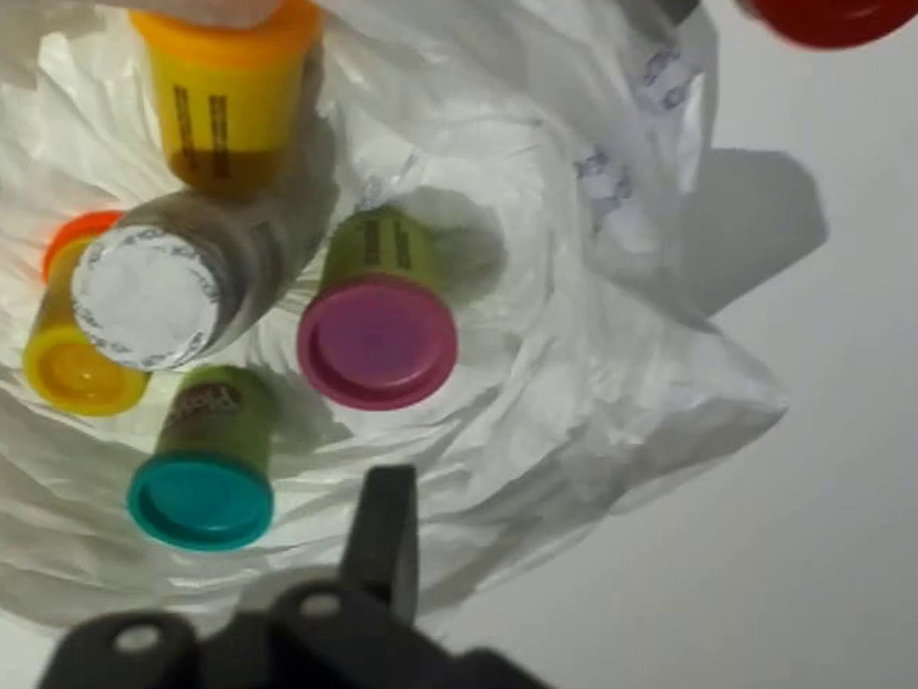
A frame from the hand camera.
In a photo editor, should I drag the pink-lidded cup at pixel (378,340) right or left to bring it horizontally closer to the teal-lidded cup at pixel (200,503)? -> left
To carry something from the pink-lidded cup at pixel (378,340) over to the teal-lidded cup at pixel (200,503), which direction in the camera image does the arm travel, left or right? -> left
If this photo were flipped upside down, would the pink-lidded cup at pixel (378,340) appear above the teal-lidded cup at pixel (200,503)? -> no
